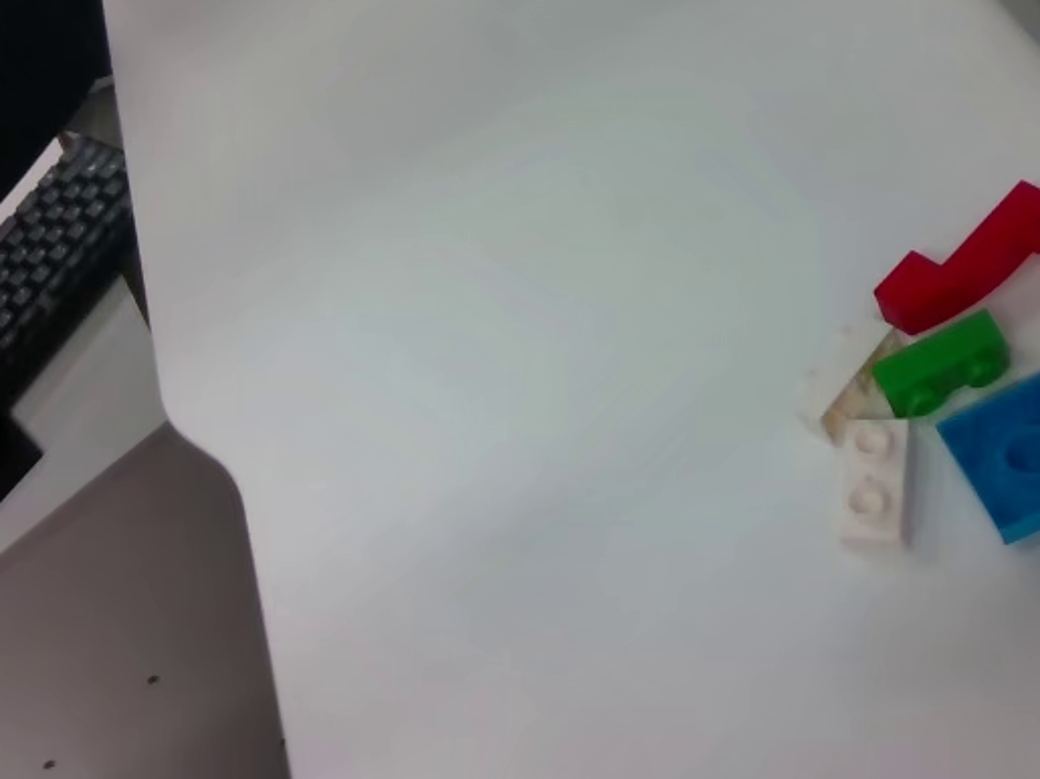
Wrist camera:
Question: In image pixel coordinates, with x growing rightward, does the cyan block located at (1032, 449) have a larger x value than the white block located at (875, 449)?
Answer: Yes.

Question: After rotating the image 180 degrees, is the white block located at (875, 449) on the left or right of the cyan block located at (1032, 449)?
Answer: Right.

